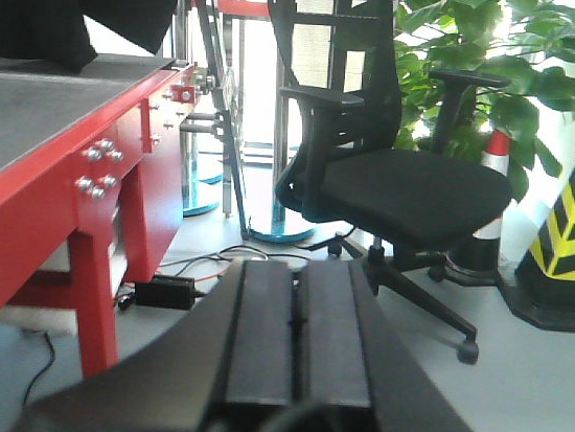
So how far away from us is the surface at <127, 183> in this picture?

0.85 m

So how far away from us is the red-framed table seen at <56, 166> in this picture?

0.52 m

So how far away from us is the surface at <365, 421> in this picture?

0.07 m

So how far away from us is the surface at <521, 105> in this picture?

1.66 m

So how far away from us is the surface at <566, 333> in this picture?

1.58 m

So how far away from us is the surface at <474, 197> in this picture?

1.30 m

